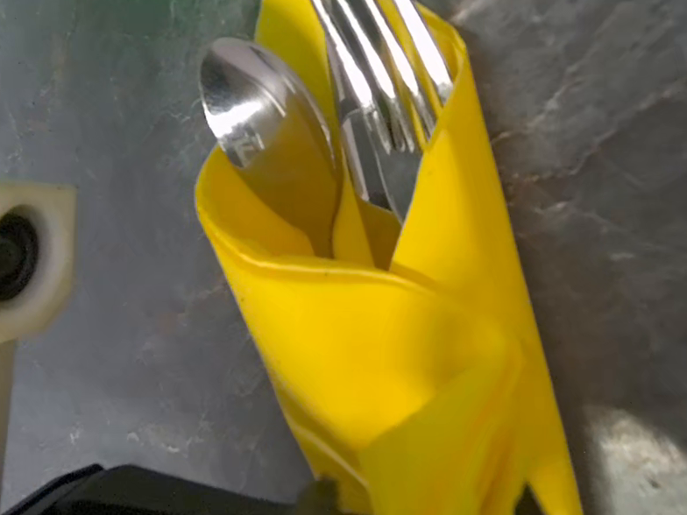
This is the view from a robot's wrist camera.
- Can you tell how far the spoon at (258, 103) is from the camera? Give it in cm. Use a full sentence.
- The camera is separated from the spoon at (258, 103) by 12.5 cm.
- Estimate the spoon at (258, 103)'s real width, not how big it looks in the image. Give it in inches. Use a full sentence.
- Edge to edge, the spoon at (258, 103) spans 0.9 in.
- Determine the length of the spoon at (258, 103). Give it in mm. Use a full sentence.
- At its longest, the spoon at (258, 103) measures roughly 43 mm.
